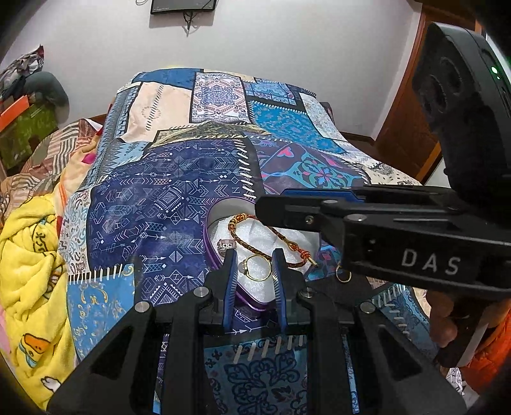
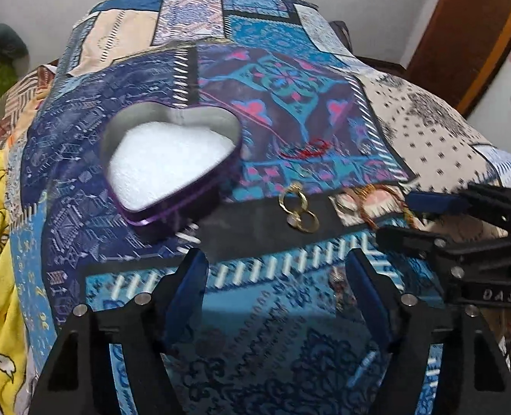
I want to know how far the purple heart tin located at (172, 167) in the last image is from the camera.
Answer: 5.3 inches
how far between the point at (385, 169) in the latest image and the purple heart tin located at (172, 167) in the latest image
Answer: 7.7 inches
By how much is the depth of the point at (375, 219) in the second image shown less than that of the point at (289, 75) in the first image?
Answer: 42.5 inches
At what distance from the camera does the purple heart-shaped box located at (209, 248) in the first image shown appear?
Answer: 5.7 inches
